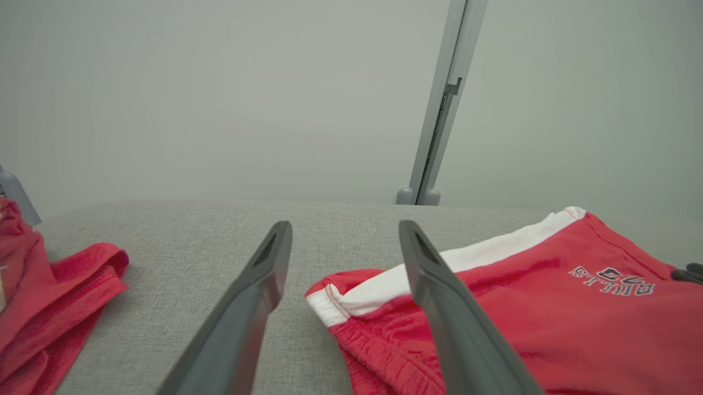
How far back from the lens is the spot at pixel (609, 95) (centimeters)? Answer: Approx. 60.0 cm
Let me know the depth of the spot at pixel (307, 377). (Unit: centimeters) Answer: Approx. 15.3 cm
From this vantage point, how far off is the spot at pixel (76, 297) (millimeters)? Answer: Approx. 154 mm
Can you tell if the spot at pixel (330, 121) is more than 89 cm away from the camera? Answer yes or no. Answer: No
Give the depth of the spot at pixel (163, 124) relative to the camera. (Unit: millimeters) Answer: Approx. 561 mm
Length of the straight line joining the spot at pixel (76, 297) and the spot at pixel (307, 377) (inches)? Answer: Approx. 5.8 in
